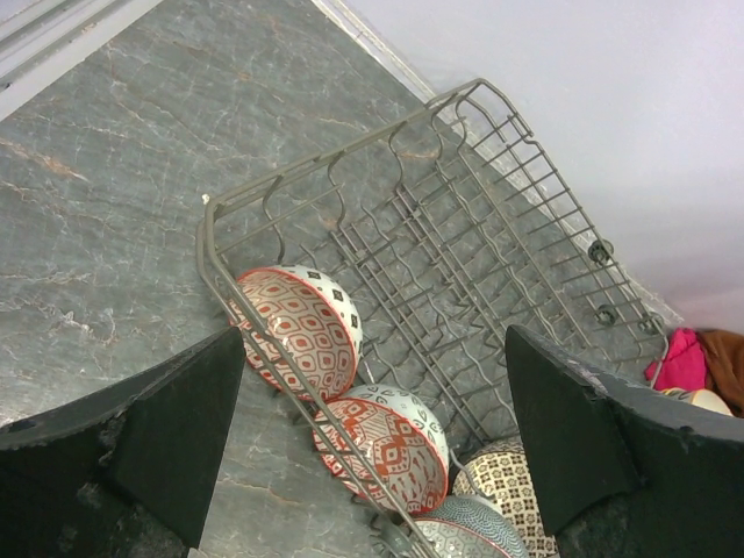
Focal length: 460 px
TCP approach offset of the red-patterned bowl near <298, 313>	0.139 meters
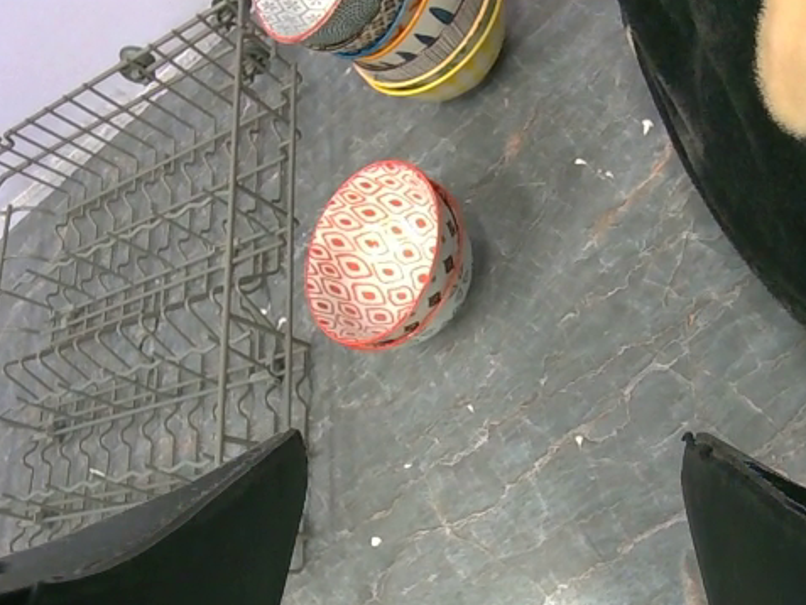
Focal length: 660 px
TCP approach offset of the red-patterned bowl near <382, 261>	0.273 meters
